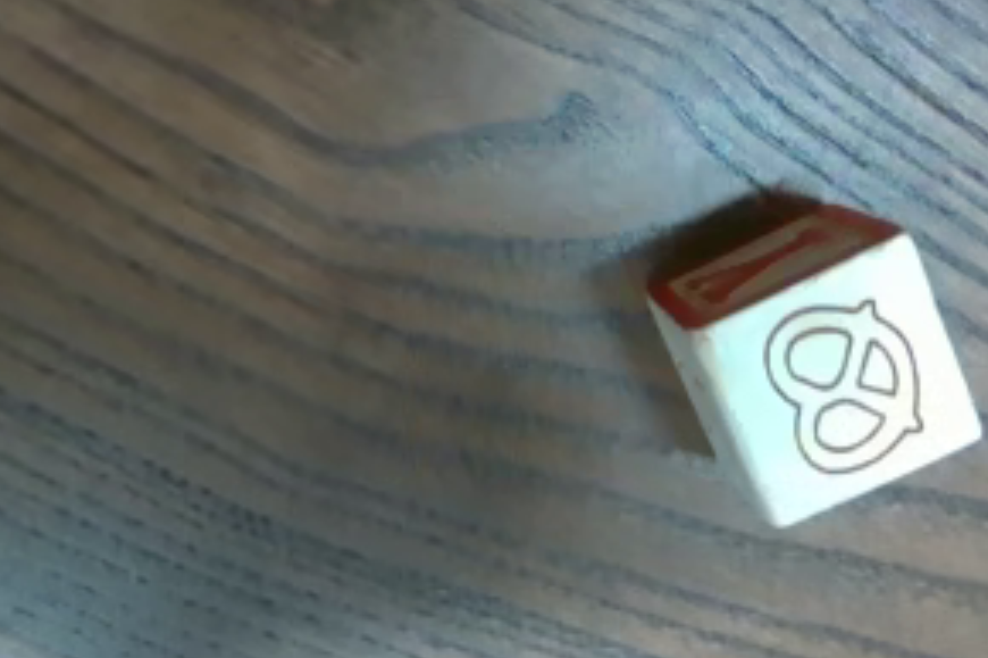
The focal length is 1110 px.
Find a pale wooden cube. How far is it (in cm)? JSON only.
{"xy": [798, 322], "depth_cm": 13.8}
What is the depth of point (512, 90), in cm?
16.0
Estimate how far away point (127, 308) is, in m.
0.170
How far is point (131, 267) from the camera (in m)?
0.168
